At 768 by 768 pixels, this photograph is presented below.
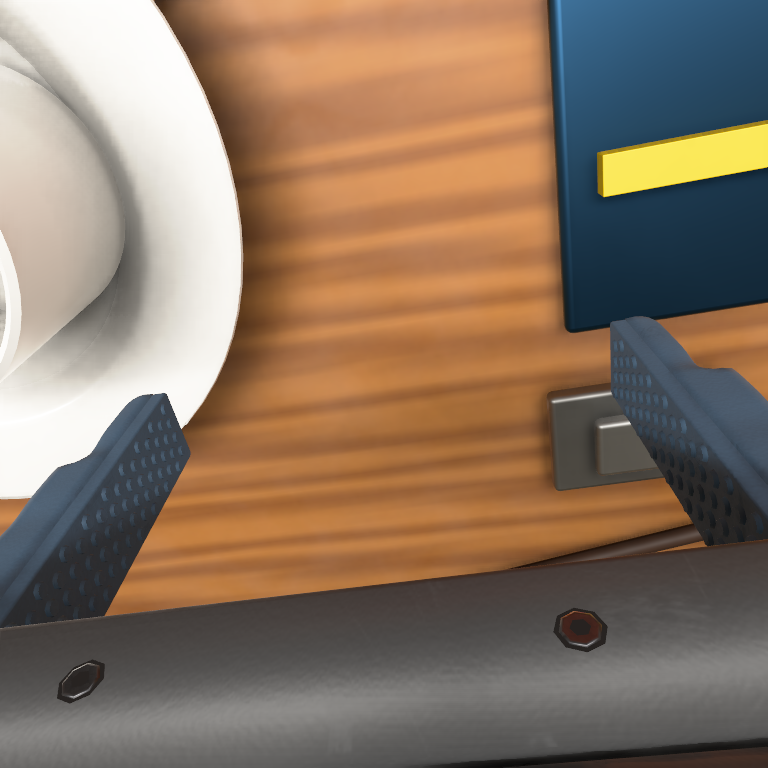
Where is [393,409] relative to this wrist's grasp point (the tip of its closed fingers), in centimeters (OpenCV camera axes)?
(0.4, 1.1, 15.2)

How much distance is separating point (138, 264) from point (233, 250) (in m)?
0.040

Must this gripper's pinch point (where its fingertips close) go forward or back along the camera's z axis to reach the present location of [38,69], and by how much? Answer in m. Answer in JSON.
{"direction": "forward", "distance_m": 0.053}

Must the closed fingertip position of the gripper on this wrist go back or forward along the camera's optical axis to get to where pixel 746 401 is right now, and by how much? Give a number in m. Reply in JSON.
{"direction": "back", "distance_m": 0.050}

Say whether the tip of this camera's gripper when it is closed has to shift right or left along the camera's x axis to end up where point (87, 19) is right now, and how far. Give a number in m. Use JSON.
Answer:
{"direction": "left", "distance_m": 0.095}

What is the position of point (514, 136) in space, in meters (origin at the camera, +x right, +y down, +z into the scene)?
(0.053, -0.100, 0.242)

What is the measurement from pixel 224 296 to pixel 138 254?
3.6cm

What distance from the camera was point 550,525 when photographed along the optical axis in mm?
338

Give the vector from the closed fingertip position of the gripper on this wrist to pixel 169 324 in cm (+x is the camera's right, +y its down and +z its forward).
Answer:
(-8.7, -2.6, 8.8)

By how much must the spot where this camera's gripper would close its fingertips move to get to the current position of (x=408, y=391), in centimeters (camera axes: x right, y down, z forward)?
(1.2, 0.2, 14.6)

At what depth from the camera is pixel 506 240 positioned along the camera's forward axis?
0.859ft

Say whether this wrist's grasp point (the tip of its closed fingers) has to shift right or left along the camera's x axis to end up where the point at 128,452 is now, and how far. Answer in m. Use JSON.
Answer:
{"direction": "left", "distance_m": 0.057}

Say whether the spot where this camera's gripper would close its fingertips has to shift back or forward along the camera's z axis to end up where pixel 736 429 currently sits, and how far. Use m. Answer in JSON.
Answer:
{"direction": "back", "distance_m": 0.056}

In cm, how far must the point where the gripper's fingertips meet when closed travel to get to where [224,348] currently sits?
11.2

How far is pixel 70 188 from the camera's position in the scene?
189 mm

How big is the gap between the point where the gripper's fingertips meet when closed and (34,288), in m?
0.104

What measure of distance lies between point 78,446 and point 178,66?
167 mm

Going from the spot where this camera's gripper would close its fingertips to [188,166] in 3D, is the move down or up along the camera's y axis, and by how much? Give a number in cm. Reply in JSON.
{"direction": "up", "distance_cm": 7.8}

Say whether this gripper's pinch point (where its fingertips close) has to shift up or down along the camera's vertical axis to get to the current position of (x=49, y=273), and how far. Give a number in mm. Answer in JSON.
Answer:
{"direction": "up", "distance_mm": 34}

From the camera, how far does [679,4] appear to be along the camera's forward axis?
0.211 metres
